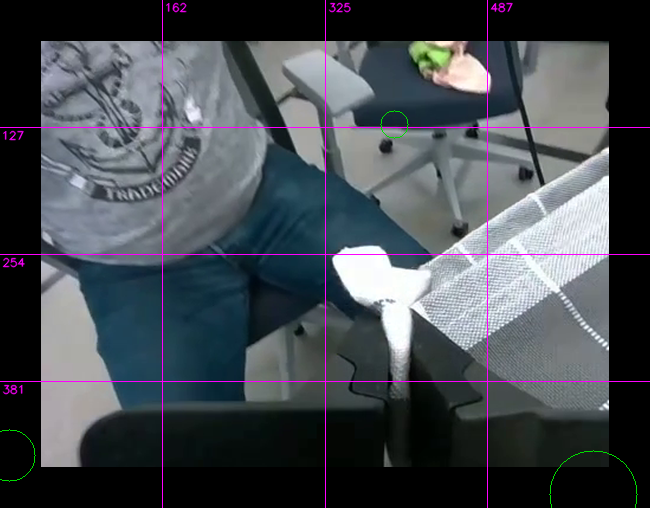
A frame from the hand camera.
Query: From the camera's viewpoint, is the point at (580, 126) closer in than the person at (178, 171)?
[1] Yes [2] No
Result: 2
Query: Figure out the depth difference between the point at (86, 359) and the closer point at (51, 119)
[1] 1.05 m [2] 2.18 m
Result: 1
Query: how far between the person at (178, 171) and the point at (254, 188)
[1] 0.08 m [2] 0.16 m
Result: 2
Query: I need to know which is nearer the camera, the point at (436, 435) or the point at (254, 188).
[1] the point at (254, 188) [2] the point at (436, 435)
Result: 2
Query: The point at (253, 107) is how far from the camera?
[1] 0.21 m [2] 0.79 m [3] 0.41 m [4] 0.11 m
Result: 2
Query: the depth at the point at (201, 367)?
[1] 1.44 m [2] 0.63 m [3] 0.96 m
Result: 2
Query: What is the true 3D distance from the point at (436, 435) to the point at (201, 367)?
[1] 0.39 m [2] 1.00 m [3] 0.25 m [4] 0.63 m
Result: 4
